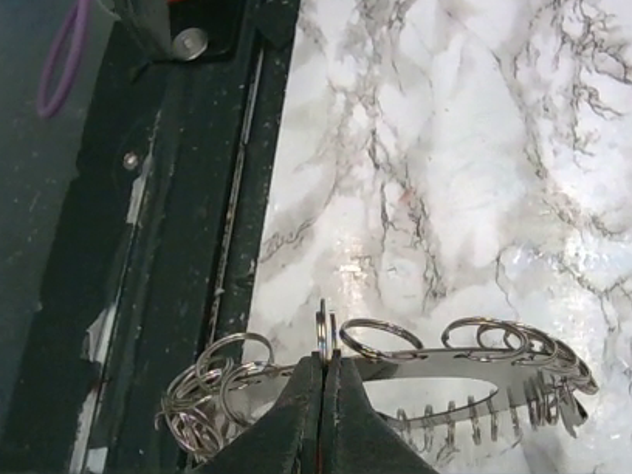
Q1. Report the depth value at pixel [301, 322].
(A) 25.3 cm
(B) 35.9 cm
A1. (B) 35.9 cm

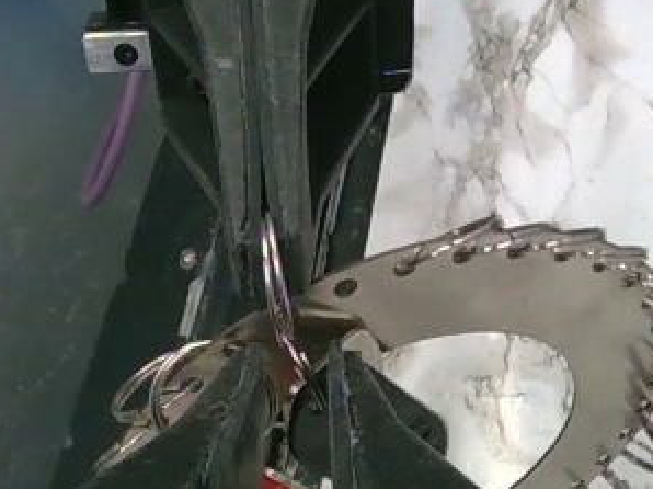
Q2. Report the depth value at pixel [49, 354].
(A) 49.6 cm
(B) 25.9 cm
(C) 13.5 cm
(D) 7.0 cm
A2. (A) 49.6 cm

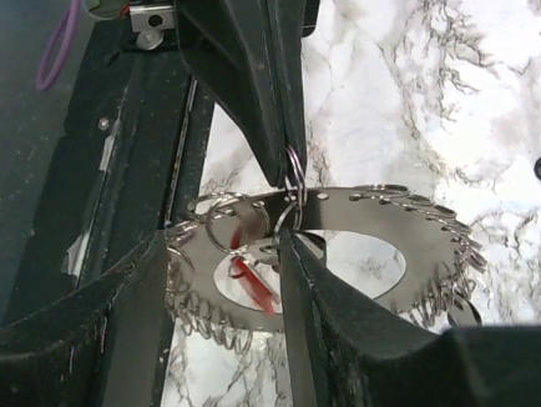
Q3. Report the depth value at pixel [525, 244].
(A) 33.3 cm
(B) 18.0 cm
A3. (A) 33.3 cm

